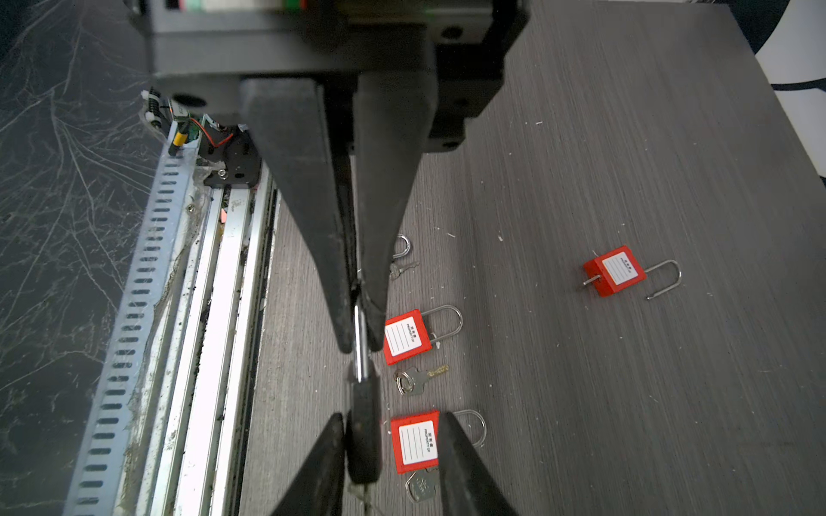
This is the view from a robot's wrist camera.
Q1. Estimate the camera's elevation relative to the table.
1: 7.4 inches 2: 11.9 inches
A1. 2

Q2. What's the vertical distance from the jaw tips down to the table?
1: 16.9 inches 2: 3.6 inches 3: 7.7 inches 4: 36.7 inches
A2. 3

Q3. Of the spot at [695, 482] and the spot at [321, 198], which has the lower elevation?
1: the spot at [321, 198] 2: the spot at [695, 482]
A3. 2

